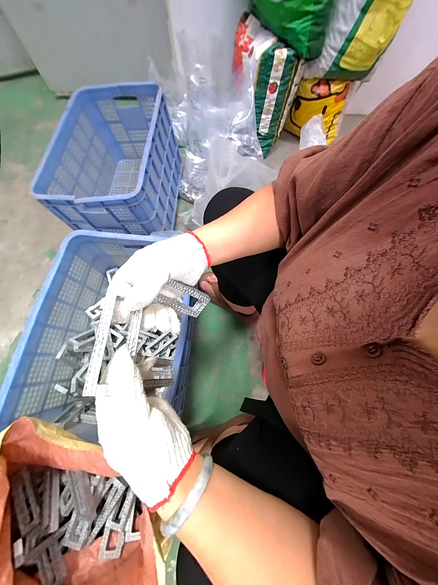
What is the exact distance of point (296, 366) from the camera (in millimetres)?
202

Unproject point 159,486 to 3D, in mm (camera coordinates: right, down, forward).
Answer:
(-53, 172, 177)

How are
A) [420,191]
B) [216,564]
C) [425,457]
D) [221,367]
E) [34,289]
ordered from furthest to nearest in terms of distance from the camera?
[34,289], [221,367], [216,564], [420,191], [425,457]

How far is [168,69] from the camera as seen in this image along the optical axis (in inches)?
36.84

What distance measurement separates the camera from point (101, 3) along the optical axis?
79.3 cm

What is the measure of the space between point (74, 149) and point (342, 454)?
3.441 ft

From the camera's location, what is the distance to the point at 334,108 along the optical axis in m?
0.936

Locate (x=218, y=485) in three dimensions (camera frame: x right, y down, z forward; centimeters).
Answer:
(0.0, 18.9, 19.5)

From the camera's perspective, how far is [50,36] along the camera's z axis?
0.895 metres

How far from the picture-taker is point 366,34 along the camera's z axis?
72.1 centimetres

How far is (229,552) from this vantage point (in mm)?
165

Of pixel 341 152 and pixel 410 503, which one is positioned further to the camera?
pixel 341 152

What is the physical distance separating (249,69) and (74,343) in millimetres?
1094

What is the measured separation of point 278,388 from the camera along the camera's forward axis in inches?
11.31

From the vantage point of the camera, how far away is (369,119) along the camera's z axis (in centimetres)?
17.6

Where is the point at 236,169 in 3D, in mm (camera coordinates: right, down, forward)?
(56, -395, 641)

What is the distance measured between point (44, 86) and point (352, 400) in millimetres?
1781

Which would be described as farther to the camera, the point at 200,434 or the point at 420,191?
the point at 200,434

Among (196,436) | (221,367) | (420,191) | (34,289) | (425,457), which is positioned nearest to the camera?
(425,457)

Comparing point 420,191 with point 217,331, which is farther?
point 217,331

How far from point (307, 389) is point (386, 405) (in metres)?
0.061

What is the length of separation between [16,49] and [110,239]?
1220 mm

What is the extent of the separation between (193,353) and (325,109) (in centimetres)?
124.6
